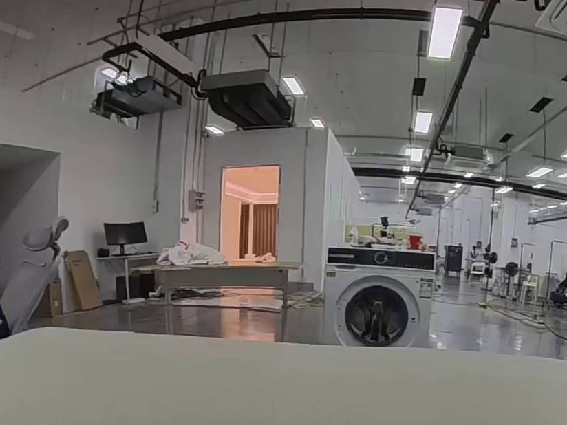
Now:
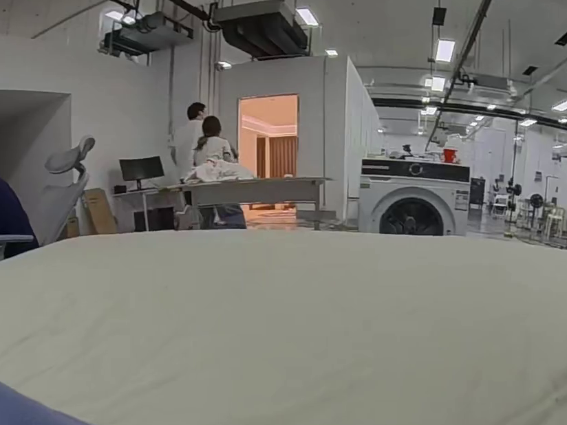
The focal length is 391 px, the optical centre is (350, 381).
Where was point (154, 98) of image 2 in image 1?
[141, 162]
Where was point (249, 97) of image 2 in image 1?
[233, 166]
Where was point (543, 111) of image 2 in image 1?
[518, 177]
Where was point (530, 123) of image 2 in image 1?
[506, 190]
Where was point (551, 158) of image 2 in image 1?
[527, 223]
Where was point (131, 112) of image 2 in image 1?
[119, 175]
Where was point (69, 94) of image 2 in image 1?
[58, 153]
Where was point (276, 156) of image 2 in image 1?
[259, 223]
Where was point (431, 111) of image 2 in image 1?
[411, 180]
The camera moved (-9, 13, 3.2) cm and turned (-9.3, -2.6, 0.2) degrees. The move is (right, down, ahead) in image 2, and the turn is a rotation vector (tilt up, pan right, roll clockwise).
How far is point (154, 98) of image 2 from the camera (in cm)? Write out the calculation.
Match in image 1: (141, 162)
Lens distortion: too large to triangulate
Estimated depth ≈ 494.7 cm
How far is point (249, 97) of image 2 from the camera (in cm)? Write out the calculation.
Match in image 1: (233, 166)
Lens distortion: too large to triangulate
Estimated depth ≈ 558.3 cm
